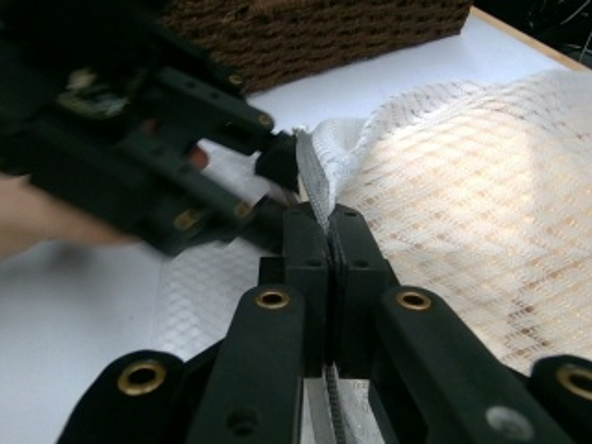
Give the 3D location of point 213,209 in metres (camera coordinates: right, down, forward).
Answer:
(-0.027, -0.004, 0.133)

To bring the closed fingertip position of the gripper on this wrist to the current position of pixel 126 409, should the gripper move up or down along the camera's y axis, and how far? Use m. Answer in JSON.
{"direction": "down", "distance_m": 0.018}

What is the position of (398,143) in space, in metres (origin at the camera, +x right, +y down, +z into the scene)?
(0.048, -0.037, 0.190)

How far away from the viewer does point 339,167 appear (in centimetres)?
16.6

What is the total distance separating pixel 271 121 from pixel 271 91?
156mm

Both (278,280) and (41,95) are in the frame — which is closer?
(278,280)

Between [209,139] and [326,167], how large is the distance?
6.0 cm

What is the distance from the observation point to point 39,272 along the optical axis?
0.218m

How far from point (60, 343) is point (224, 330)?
82mm

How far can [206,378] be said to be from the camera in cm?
6.5

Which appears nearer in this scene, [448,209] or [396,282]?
[396,282]

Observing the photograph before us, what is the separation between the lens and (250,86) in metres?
0.308

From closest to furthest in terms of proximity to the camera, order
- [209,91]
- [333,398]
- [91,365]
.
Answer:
[333,398] < [209,91] < [91,365]

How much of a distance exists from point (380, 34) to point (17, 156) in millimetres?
304

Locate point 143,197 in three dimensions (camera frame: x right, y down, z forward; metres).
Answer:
(-0.049, -0.008, 0.127)

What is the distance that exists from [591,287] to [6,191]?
255mm

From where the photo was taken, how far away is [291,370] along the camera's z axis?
0.056 m

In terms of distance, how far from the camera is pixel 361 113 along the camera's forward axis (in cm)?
30.8

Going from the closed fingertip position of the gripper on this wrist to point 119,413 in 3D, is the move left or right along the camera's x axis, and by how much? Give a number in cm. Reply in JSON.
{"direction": "left", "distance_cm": 2.8}

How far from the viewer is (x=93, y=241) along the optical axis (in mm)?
150

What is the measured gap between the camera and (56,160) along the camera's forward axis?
0.377 ft

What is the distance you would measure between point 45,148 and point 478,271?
180 mm

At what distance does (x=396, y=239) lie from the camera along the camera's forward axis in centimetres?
18.4

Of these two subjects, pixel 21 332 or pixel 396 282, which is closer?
pixel 396 282

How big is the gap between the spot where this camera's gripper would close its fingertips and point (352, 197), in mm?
72

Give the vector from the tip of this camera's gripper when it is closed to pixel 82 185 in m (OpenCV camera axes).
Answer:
(-0.072, -0.018, 0.010)

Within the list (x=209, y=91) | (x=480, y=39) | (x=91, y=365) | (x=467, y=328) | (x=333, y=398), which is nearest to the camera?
(x=467, y=328)
